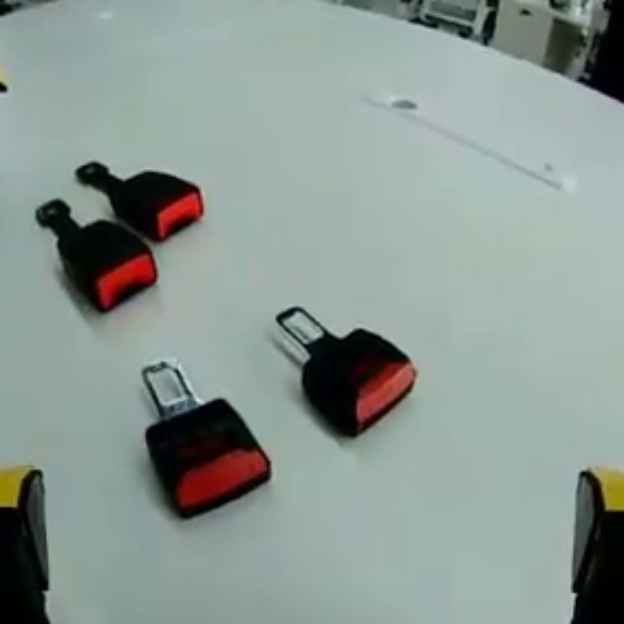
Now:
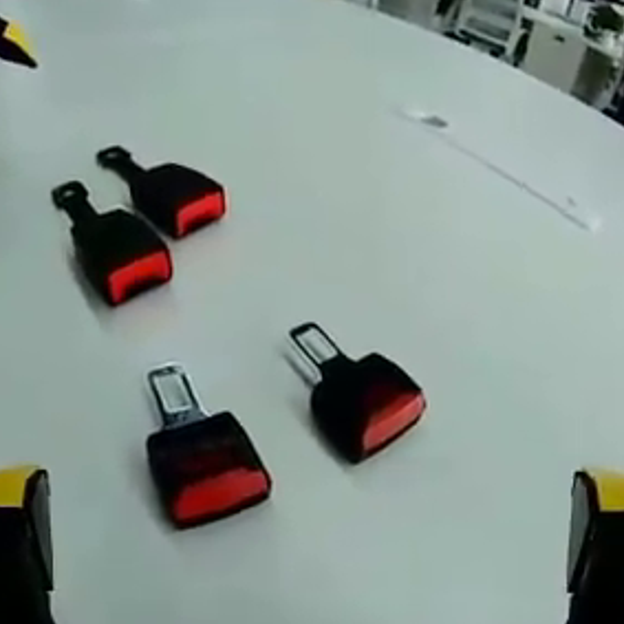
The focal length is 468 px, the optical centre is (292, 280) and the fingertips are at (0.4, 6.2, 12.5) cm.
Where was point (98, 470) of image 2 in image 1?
[101, 468]
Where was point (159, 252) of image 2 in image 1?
[143, 256]
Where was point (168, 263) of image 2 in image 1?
[153, 265]
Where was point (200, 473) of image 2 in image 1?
[199, 459]
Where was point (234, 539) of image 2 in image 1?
[239, 523]
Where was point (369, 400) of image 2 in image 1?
[357, 373]
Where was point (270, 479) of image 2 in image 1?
[268, 460]
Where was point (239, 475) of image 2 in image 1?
[237, 458]
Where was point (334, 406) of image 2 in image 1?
[324, 384]
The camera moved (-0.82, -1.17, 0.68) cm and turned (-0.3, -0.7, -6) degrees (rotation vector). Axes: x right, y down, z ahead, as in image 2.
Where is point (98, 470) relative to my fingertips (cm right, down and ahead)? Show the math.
Match in image 1: (101, 468)
Lens distortion: too large to triangulate
Estimated depth ~ 21.9 cm
Right of the camera ~ -10.4 cm
Down from the camera ~ 10.2 cm
From the fingertips = (right, down, depth) - fingertips = (-10.4, 10.2, 21.9) - (0.4, 6.2, 12.5) = (-10.8, 4.0, 9.4) cm
Would closing now pinch that exact spot? no
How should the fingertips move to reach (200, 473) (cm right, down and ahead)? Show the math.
Match in image 1: (199, 459)
Lens distortion: too large to triangulate
Estimated depth ~ 20.6 cm
Right of the camera ~ -4.4 cm
Down from the camera ~ 9.2 cm
From the fingertips = (right, down, depth) - fingertips = (-4.4, 9.2, 20.6) - (0.4, 6.2, 12.5) = (-4.8, 3.0, 8.1) cm
Would closing now pinch that exact spot? no
